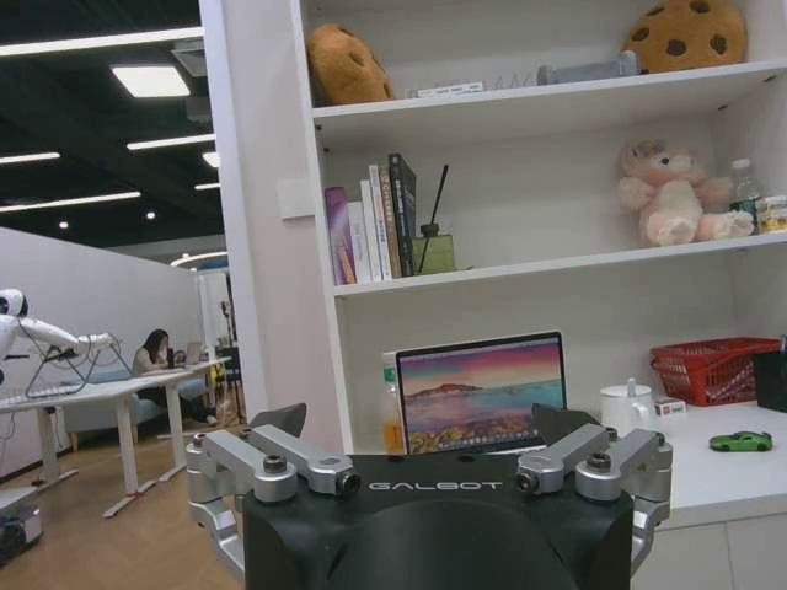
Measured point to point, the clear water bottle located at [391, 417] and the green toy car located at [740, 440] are 58 centimeters apart.
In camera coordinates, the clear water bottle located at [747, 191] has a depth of 106 centimeters.
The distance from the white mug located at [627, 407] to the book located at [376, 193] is 61 centimeters.
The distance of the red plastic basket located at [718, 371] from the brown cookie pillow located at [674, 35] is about 75 centimeters.
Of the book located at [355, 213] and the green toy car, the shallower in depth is the green toy car.
